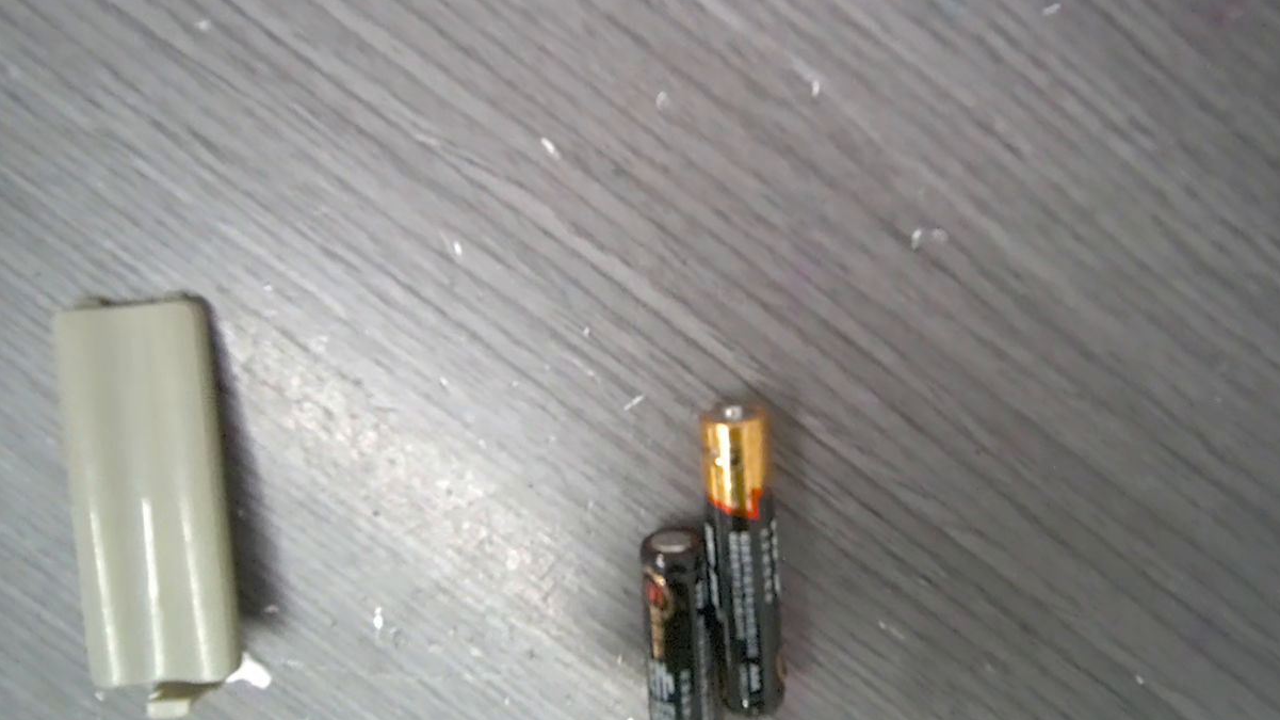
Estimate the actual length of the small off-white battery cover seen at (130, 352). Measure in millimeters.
Approx. 61 millimeters
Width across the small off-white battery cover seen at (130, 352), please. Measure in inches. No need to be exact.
Approx. 1 inch
